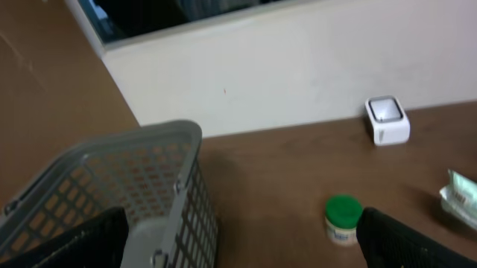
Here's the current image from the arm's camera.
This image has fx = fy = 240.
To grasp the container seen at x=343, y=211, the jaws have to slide right.
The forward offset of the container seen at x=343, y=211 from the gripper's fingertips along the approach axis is 26.6 cm.
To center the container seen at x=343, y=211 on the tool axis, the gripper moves 19.2 cm to the right and 25.2 cm down.
